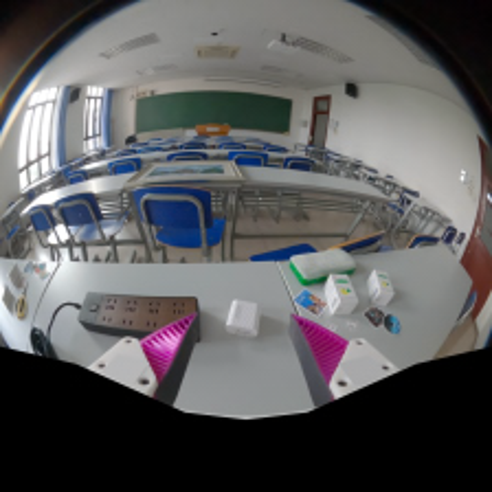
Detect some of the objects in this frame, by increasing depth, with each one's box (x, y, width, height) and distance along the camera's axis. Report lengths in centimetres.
- white power adapter: [88, 336, 70, 62]; 6.3 cm
- small white box: [226, 299, 33, 37]; 27.9 cm
- small white box: [325, 275, 33, 39]; 30.1 cm
- small white box: [367, 270, 28, 35]; 31.8 cm
- blue chair: [329, 231, 58, 24]; 53.6 cm
- blue chair: [132, 187, 94, 74]; 81.5 cm
- blue chair: [250, 244, 66, 17]; 109.5 cm
- blue chair: [108, 158, 33, 18]; 148.7 cm
- brown door: [310, 97, 22, 50]; 469.2 cm
- green chalkboard: [136, 90, 156, 44]; 546.3 cm

